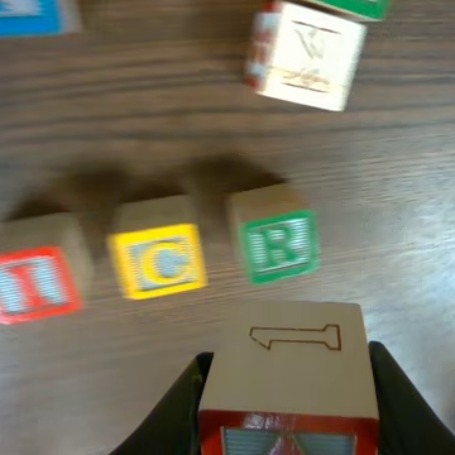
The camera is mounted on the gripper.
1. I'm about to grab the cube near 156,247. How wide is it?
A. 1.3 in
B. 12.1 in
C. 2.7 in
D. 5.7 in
A
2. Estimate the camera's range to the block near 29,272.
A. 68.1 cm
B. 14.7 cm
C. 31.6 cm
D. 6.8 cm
B
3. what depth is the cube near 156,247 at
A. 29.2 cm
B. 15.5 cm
B
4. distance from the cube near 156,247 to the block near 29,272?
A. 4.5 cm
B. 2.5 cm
A
